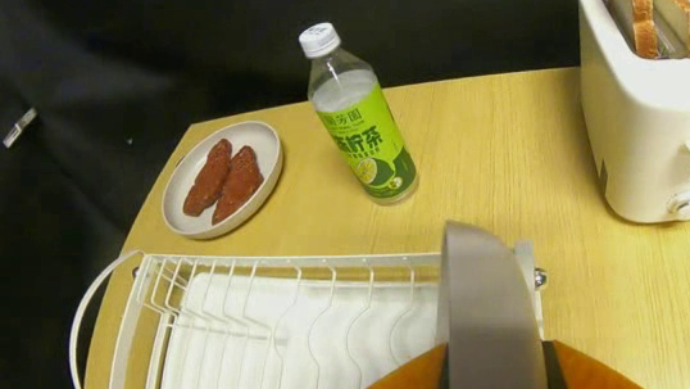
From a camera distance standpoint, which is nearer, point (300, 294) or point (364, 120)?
point (364, 120)

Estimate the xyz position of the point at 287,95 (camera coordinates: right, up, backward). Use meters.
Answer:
(-0.103, 0.182, -0.682)

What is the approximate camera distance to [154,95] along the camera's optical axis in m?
0.735

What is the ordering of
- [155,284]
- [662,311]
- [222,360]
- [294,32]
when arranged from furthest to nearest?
[294,32] → [155,284] → [222,360] → [662,311]

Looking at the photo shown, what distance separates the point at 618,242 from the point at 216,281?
0.405m

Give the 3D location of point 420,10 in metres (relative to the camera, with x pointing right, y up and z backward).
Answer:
(0.083, 0.280, -0.508)

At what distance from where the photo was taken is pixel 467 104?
0.483 m

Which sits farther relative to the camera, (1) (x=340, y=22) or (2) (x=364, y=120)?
(1) (x=340, y=22)

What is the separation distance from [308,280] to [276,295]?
0.127 feet

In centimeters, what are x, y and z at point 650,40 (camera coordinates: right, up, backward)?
(20.2, 12.7, -21.5)

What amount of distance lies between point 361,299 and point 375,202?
122 millimetres

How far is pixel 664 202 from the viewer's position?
25.6cm

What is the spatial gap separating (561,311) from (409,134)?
0.955 ft

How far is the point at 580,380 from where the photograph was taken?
3.79 inches

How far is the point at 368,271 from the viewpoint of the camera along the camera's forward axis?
14.72 inches

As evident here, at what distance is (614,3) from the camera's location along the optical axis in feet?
0.817

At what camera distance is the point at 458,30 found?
52.1 cm

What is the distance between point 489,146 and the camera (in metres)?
0.425

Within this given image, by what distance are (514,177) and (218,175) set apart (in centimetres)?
37.9

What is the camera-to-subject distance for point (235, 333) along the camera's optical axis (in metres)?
0.390

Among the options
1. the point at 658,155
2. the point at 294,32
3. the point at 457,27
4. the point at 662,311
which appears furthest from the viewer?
the point at 294,32

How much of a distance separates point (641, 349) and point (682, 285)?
0.237 ft

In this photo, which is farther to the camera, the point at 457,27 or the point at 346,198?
the point at 457,27
